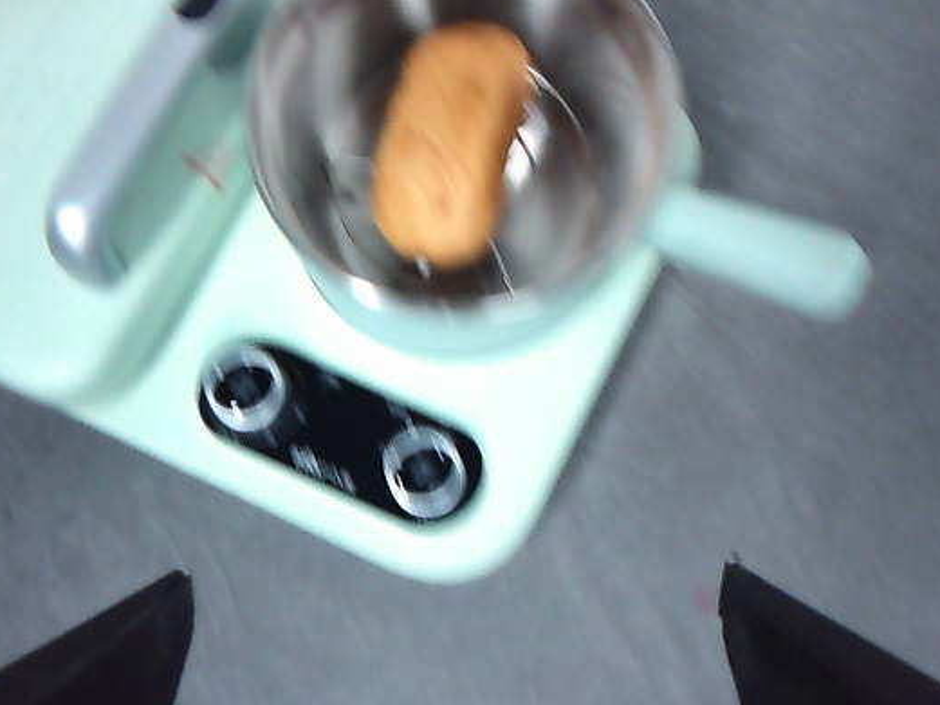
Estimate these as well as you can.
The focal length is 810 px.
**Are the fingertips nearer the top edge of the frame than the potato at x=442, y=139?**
No.

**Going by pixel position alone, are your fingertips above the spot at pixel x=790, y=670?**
Yes.

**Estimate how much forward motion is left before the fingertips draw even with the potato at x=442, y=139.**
Something like 197 millimeters.

